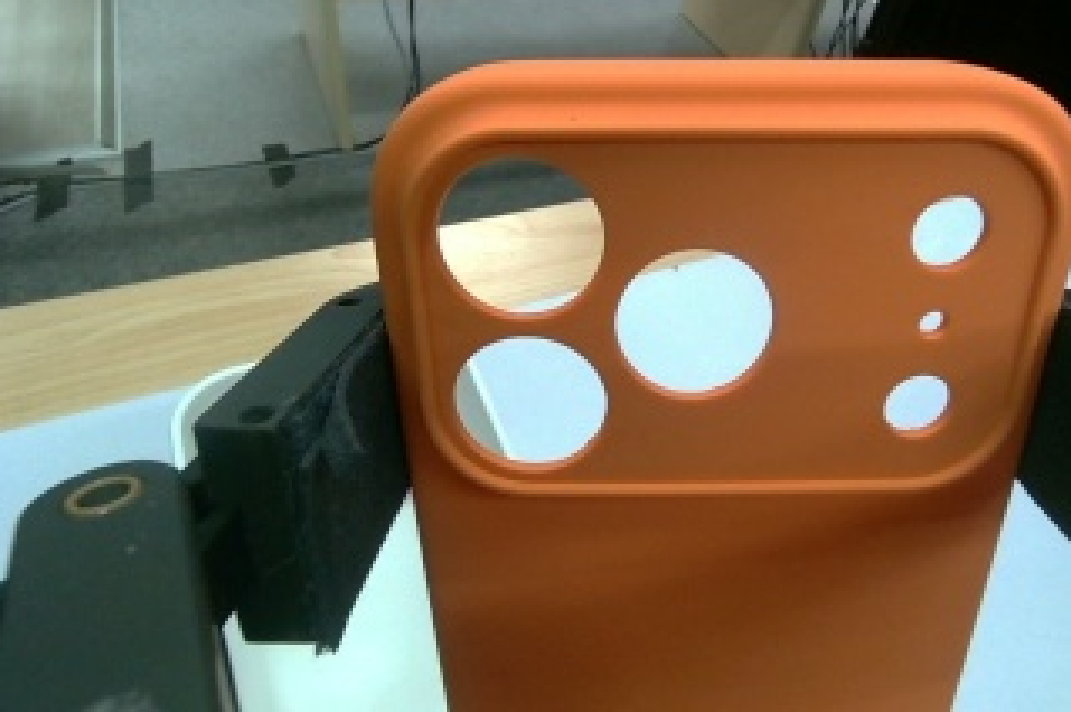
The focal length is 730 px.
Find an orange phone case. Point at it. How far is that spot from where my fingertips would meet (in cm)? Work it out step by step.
Where the fingertips would meet: at (695, 321), depth ≈ 11.2 cm
Orange phone case: at (733, 565), depth ≈ 9.2 cm
Ahead = object depth - fingertip depth = 9.2 - 11.2 = -2.0 cm
Right of the fingertips ≈ 0.3 cm
Down from the fingertips ≈ 3.1 cm
Total distance = sqrt(ahead^2 + right^2 + down^2) = sqrt((-2.0)^2 + 0.3^2 + 3.1^2) = 3.7 cm
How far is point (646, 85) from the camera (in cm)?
7.1
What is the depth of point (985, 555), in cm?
9.3
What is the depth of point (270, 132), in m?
1.597
